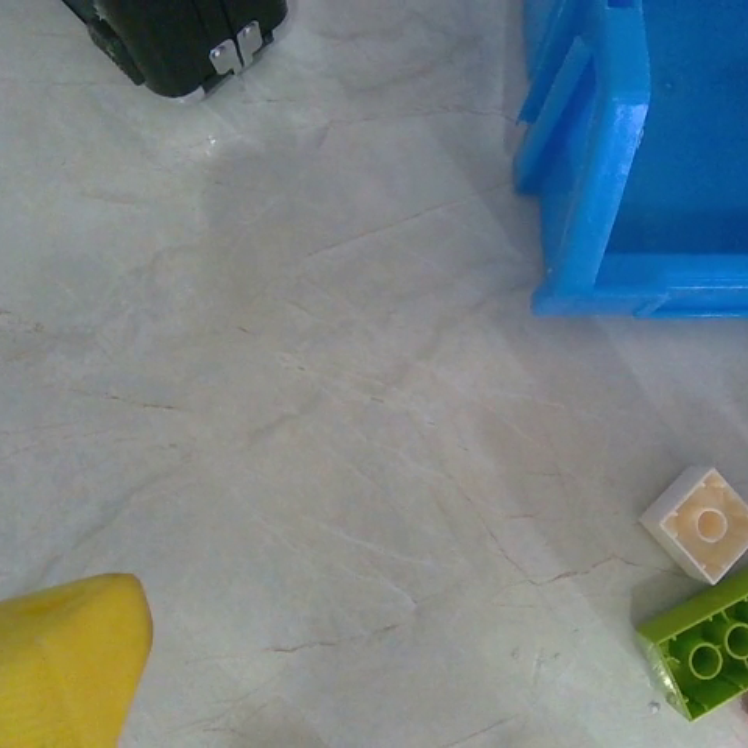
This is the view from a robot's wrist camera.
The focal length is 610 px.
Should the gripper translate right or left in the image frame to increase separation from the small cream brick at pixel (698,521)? left
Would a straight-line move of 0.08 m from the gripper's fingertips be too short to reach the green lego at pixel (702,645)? yes
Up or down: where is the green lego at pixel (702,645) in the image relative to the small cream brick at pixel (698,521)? down
